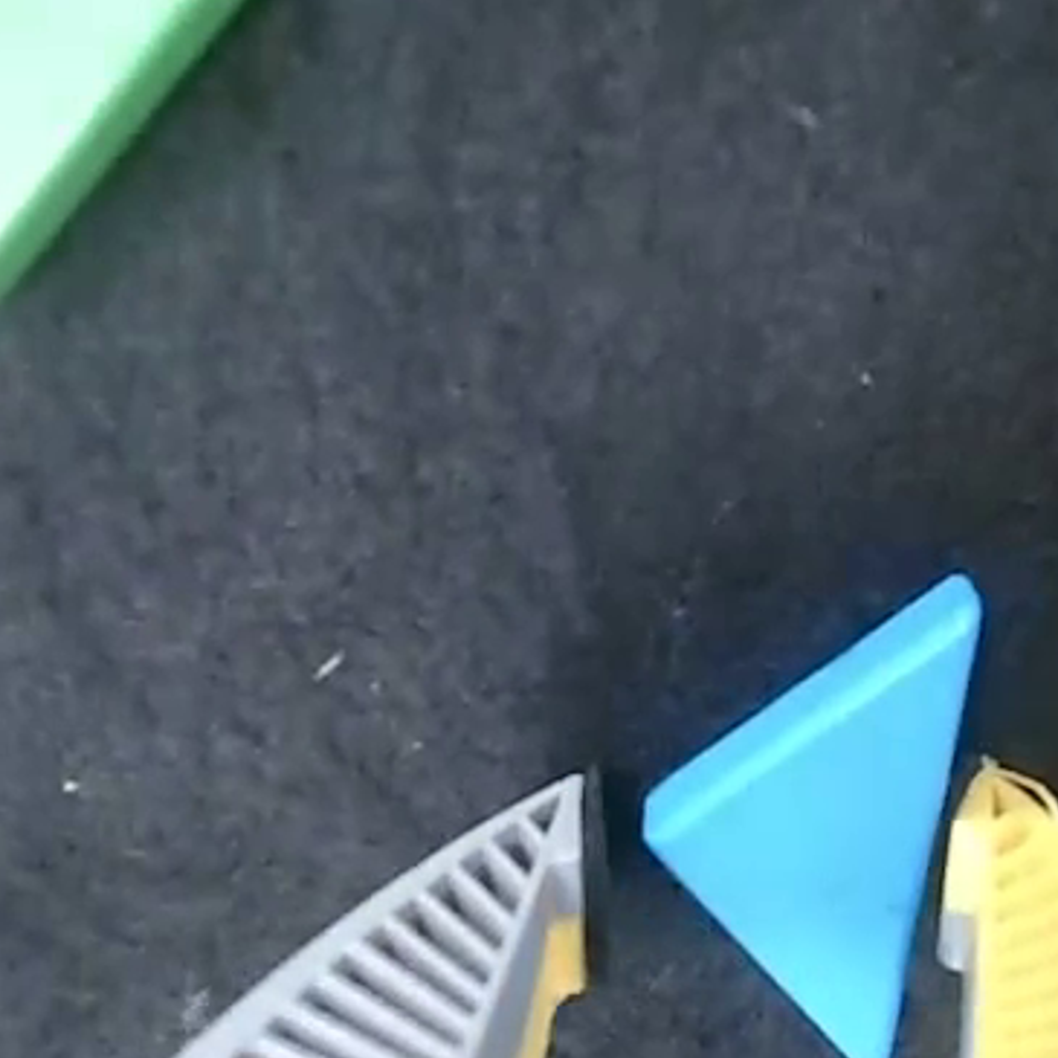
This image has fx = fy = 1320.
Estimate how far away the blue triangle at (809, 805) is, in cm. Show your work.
Real size ≈ 2.4 cm
Endpoints: (667, 775), (936, 833)
Apparent size = √((936 - 667)² + (833 - 775)²) = 275 px
Distance from the camera = focal length × real size / apparent size = 1320 × 2.4 / 275 = 11.5 cm
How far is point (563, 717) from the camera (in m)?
0.117
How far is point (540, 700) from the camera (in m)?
0.116
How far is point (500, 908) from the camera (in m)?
0.106
